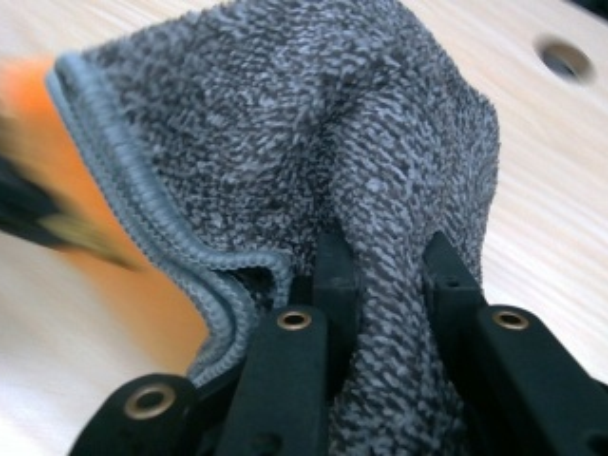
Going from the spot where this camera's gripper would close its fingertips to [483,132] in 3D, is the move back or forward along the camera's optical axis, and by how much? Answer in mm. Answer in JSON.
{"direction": "forward", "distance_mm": 29}

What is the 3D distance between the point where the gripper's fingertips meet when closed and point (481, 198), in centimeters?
4.7

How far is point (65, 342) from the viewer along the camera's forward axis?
193 mm

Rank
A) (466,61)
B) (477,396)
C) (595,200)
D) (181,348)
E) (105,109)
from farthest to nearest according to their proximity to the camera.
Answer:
(466,61), (595,200), (181,348), (105,109), (477,396)

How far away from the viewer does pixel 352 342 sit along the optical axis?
7.7 cm

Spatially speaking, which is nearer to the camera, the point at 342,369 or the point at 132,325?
the point at 342,369

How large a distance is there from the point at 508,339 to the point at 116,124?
0.091 meters

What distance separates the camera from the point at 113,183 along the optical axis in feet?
0.320

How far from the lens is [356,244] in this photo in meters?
0.087

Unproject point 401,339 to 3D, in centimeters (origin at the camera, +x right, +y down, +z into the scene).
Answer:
(1.8, 2.1, 7.5)

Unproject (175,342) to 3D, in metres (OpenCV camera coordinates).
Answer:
(-0.059, 0.053, 0.197)

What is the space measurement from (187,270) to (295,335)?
42 mm

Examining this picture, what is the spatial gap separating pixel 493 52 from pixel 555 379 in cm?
33.1

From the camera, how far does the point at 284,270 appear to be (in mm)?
100

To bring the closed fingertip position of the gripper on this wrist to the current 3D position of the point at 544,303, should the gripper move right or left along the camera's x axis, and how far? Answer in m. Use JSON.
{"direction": "right", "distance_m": 0.117}

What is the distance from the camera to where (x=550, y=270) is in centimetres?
23.1

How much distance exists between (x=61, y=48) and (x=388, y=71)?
0.253 m

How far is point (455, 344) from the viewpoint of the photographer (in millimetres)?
76

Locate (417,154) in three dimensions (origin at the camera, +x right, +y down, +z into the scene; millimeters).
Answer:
(26, -17, 93)

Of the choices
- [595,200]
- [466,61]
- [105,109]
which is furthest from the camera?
[466,61]

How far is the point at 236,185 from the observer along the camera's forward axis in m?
0.098

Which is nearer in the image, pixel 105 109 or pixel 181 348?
pixel 105 109

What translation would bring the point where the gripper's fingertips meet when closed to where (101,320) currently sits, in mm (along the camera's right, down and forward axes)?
(-112, 36, 88)

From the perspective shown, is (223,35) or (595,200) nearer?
(223,35)

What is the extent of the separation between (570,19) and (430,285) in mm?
405

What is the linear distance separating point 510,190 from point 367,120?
200mm

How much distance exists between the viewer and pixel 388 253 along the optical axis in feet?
0.274
